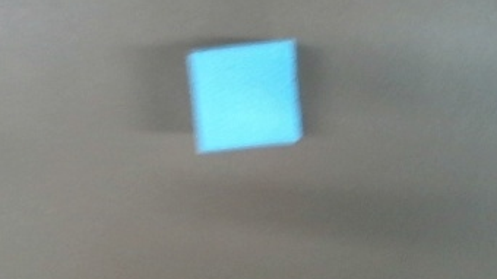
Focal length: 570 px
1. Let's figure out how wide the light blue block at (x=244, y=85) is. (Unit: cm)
6.1
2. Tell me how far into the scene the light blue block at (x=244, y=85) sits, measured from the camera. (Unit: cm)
33.0
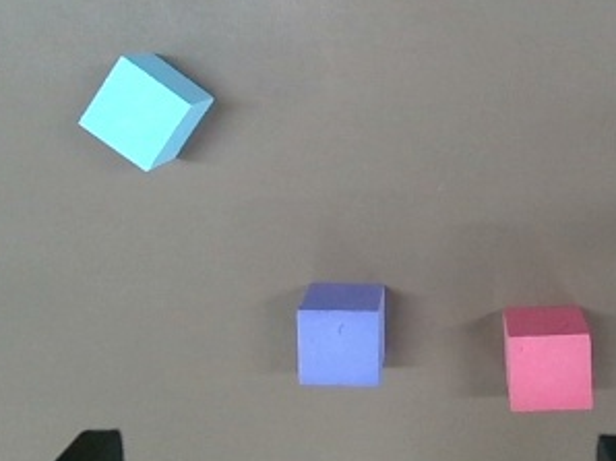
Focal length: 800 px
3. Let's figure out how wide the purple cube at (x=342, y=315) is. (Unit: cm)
6.3
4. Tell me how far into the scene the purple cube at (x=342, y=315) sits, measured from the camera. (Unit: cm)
58.9
